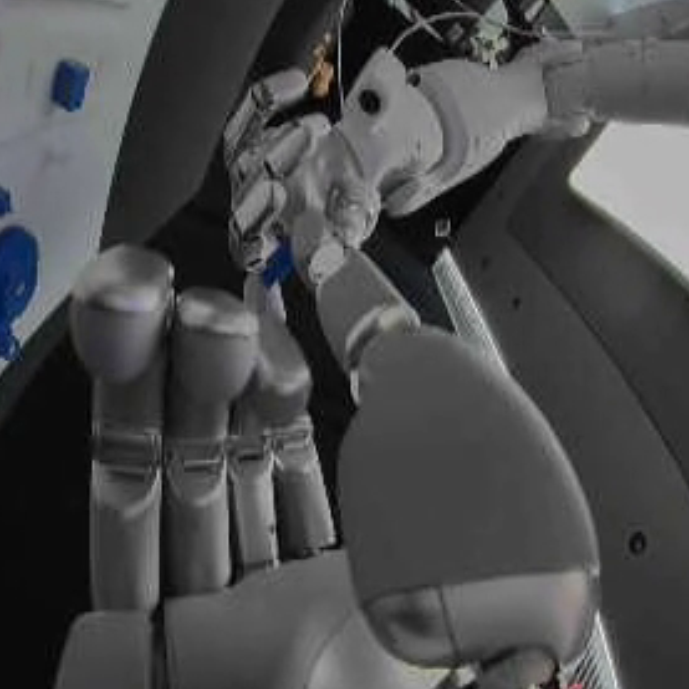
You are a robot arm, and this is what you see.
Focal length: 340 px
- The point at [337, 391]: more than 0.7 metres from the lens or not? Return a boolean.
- True
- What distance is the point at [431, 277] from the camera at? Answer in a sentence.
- The depth of the point at [431, 277] is 3.10 metres.
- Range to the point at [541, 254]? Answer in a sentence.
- The camera depth at the point at [541, 254] is 2.05 metres.
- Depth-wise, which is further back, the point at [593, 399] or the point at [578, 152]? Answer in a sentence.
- In this photo, of the point at [593, 399] and the point at [578, 152], the more distant one is the point at [578, 152].
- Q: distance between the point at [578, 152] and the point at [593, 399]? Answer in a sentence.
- The distance separating the point at [578, 152] and the point at [593, 399] is roughly 1.42 metres.
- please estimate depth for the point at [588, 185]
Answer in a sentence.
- From the lens, the point at [588, 185] is about 1.78 metres away.
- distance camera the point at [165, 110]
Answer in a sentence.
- The image puts the point at [165, 110] at a depth of 0.32 metres.
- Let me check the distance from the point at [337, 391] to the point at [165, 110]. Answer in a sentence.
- The estimated distance from the point at [165, 110] to the point at [337, 391] is 0.99 metres.
